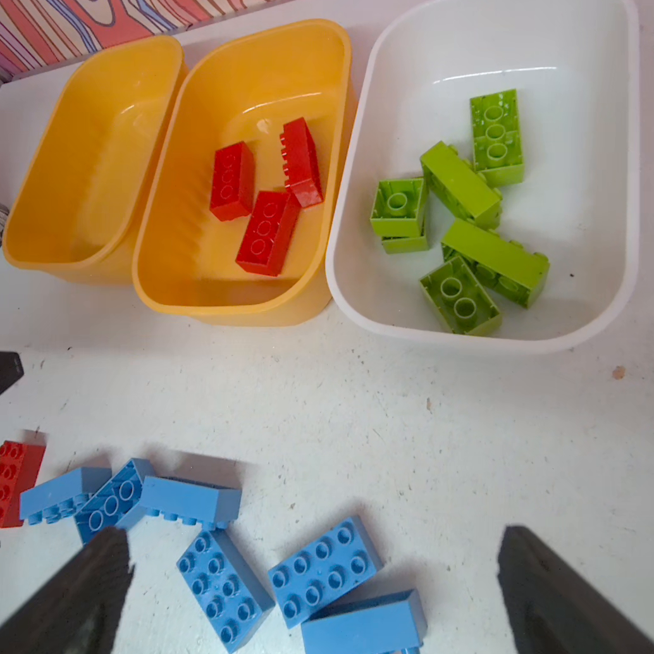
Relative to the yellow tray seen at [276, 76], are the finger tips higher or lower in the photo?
lower
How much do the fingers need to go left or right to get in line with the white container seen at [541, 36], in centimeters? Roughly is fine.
17 cm right
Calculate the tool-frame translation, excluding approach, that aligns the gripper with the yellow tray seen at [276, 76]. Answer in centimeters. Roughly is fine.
3 cm left and 9 cm up
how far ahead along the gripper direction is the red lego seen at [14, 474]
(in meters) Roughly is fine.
about 0.21 m
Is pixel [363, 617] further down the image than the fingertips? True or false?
true
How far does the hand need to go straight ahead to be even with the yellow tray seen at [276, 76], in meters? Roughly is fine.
about 0.39 m
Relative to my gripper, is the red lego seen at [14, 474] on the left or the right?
left
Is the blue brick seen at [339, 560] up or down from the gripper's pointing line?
down
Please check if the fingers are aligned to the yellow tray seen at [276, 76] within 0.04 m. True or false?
false
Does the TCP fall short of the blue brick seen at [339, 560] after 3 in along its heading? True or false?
true
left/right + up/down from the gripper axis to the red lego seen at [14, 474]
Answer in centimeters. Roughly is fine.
25 cm left and 20 cm down
